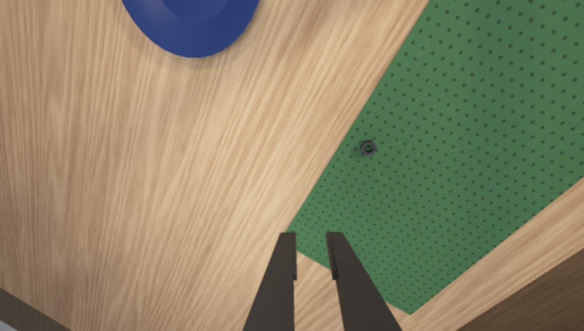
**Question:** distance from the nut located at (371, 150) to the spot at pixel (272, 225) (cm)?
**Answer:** Approx. 22.4 centimeters.

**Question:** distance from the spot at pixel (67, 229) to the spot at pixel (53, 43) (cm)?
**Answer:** Approx. 44.1 centimeters.

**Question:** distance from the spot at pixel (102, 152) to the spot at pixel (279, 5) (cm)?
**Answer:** Approx. 43.5 centimeters.

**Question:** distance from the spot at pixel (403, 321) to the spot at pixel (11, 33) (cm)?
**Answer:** Approx. 88.7 centimeters.

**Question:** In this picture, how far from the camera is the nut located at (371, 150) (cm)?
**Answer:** Approx. 32.3 centimeters.

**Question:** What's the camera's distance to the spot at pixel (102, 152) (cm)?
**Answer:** Approx. 44.9 centimeters.

